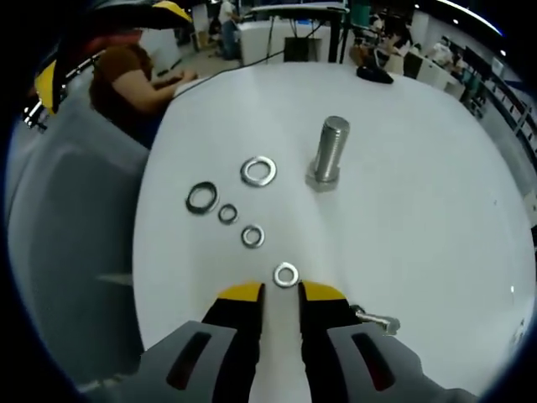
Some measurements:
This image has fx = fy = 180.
Input: Confirm or deny: the small washer is wider than 2 inches.
Output: no
Input: Give me the depth of the small washer. Answer in inches.
Output: 5.0
